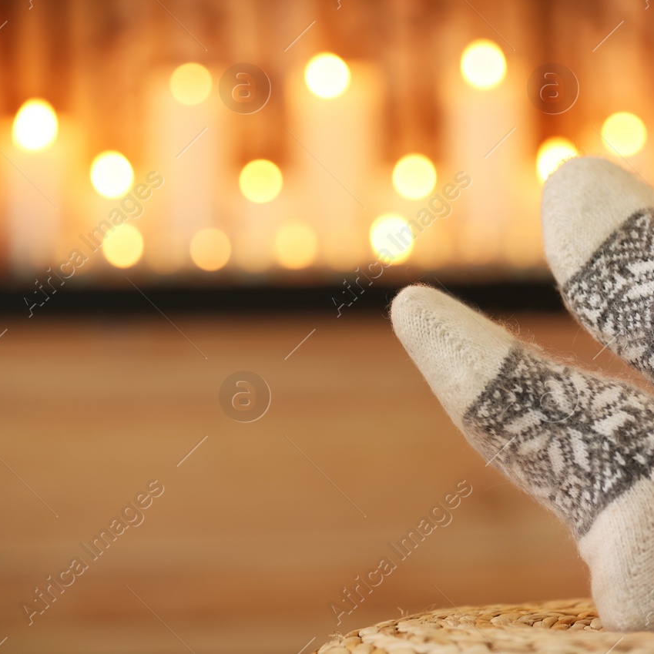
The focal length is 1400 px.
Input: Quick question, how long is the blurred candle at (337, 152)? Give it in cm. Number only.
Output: 20.7
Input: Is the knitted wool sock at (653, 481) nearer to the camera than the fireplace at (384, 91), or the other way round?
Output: knitted wool sock
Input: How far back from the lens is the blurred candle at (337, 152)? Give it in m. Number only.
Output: 1.366
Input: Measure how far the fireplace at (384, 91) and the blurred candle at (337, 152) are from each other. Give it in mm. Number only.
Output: 85
